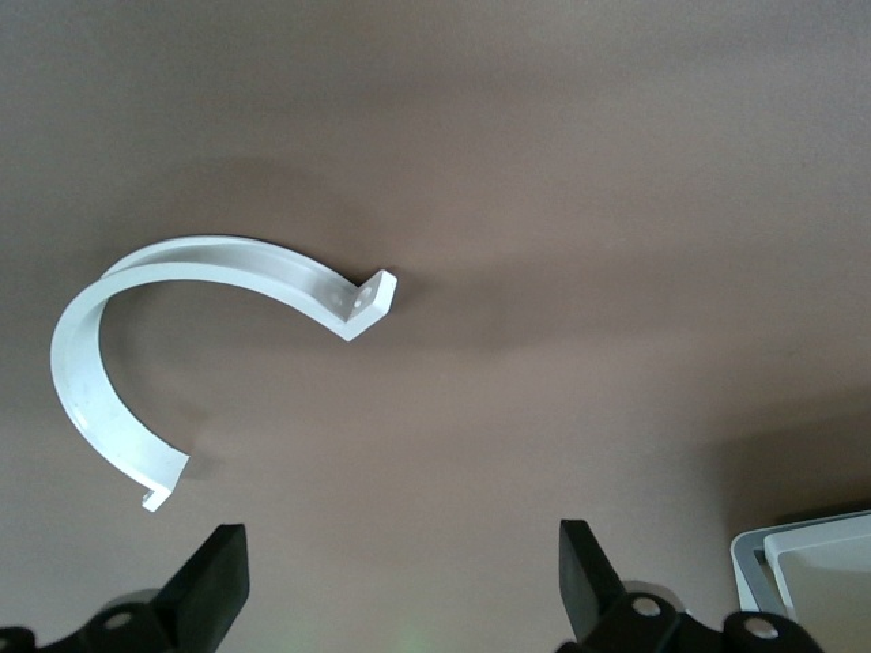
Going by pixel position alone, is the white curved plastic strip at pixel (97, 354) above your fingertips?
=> yes
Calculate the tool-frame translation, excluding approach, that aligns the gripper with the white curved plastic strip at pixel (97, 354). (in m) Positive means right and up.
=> -0.16, 0.04
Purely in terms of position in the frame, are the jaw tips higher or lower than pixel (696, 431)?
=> lower
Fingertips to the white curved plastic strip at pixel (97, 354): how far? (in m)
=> 0.19
